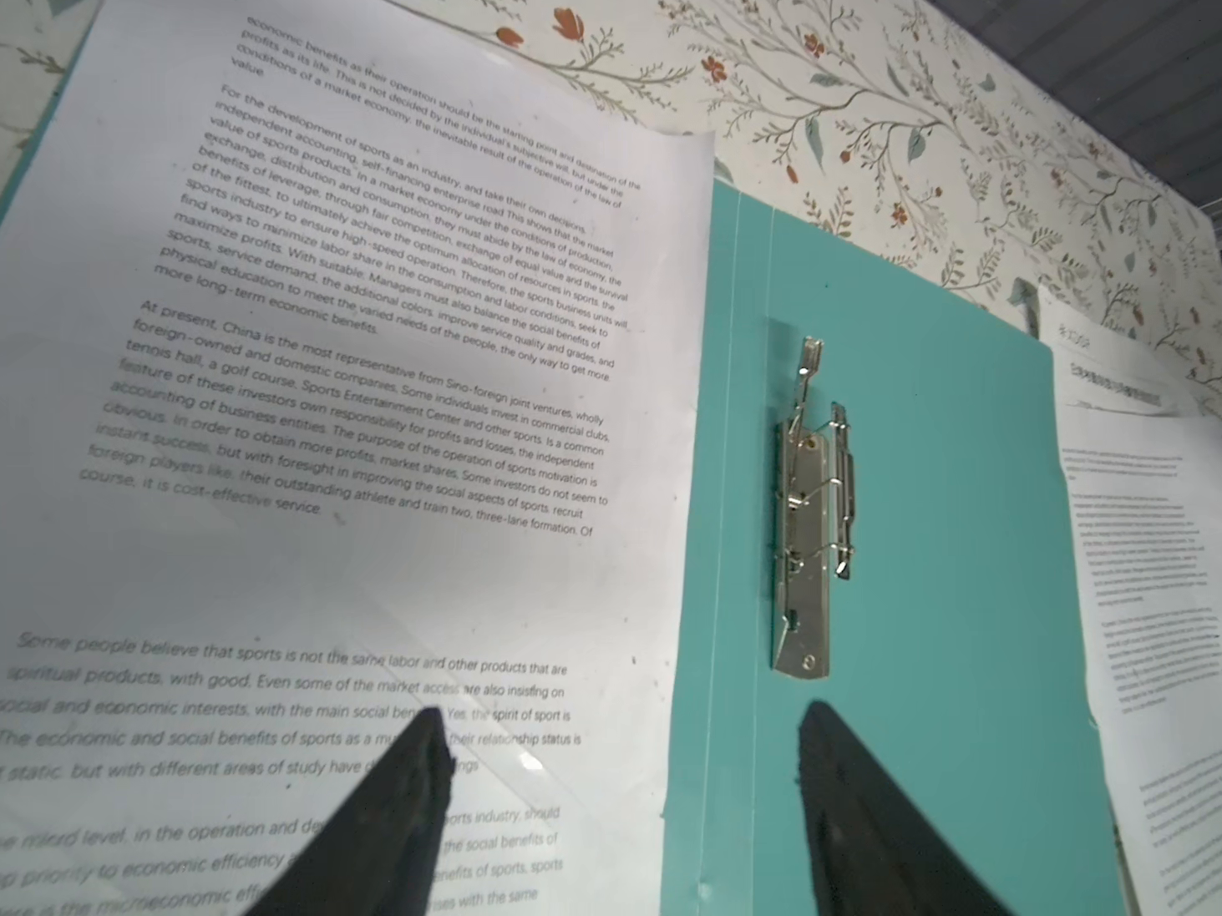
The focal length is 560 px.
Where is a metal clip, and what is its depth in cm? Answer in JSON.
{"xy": [813, 451], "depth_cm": 24.5}
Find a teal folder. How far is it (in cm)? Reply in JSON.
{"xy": [952, 684], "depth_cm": 26.5}
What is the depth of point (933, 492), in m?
0.289
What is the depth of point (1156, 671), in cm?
35.0
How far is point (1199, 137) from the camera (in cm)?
55.6
